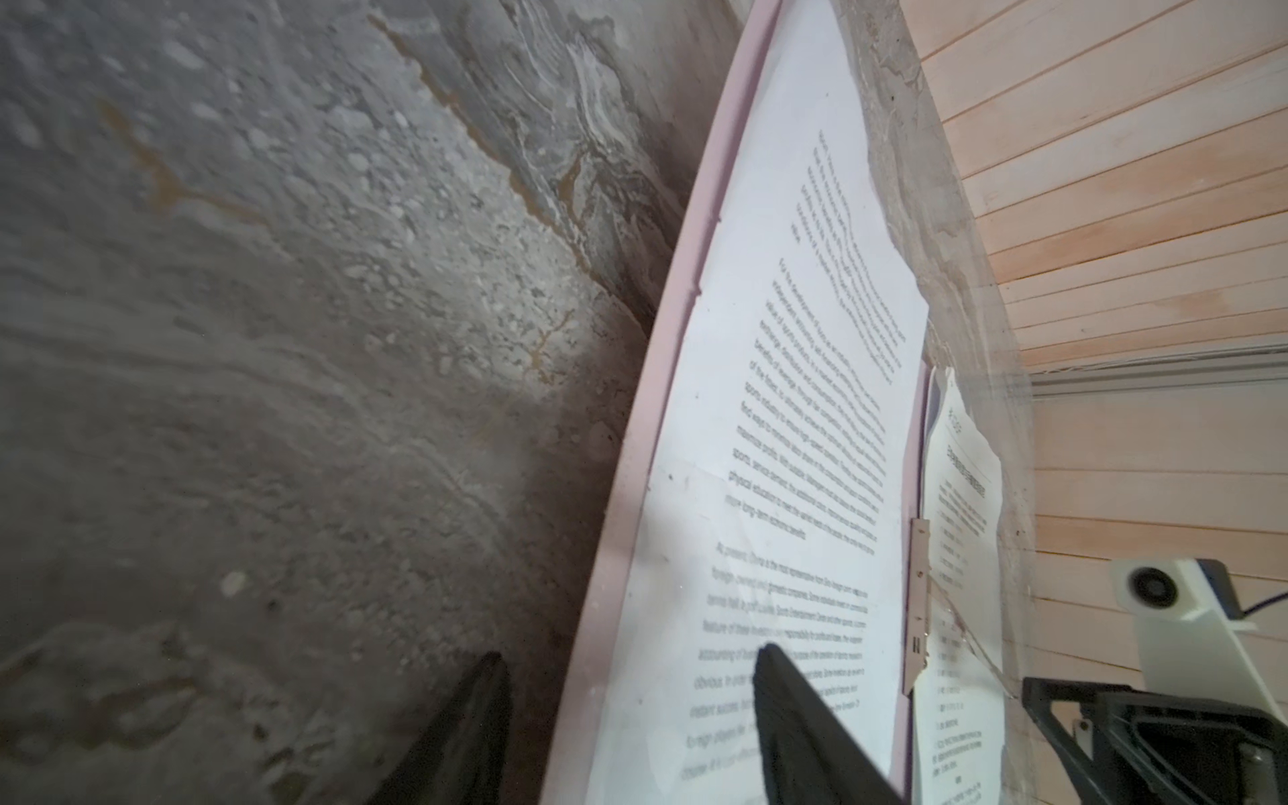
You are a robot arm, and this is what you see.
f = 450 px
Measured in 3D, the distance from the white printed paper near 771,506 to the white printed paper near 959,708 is 0.313 m.
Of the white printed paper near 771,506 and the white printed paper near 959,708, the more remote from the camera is the white printed paper near 959,708.
